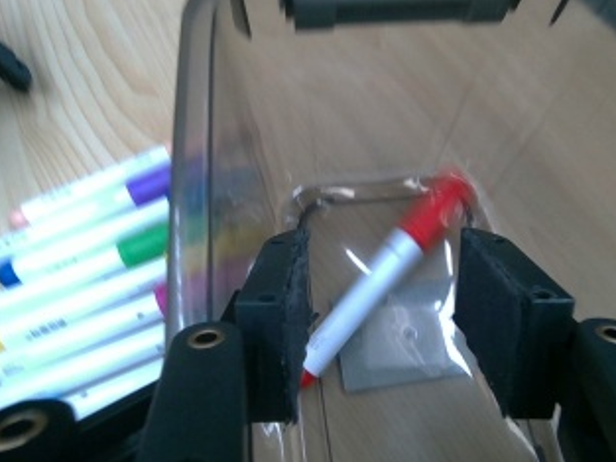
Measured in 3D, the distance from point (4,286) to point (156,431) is 22.0cm.
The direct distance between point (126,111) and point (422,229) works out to 20.3cm.
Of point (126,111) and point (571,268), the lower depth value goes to point (571,268).
